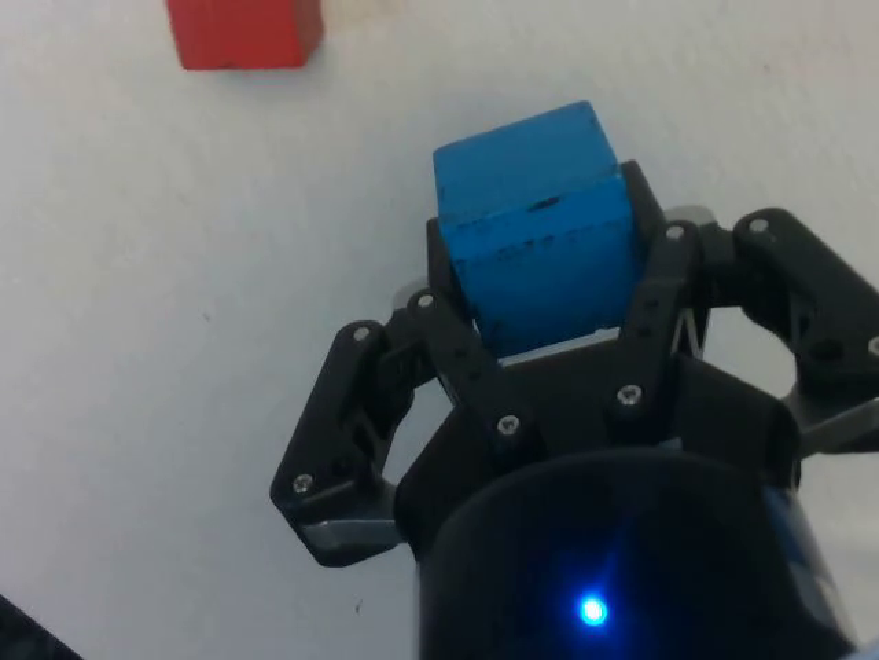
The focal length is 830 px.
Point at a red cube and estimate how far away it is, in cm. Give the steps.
Position in the image: (245, 30)
Opposite edges: (173, 35), (323, 35)
Size in the image = 323 - 173 = 150 px
True size ≈ 6.2 cm
Distance from the camera = focal length × true size / size in the image = 830 × 6.2 / 150 = 34.3 cm
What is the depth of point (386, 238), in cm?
41.7
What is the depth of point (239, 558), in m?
0.56
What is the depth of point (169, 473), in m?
0.52
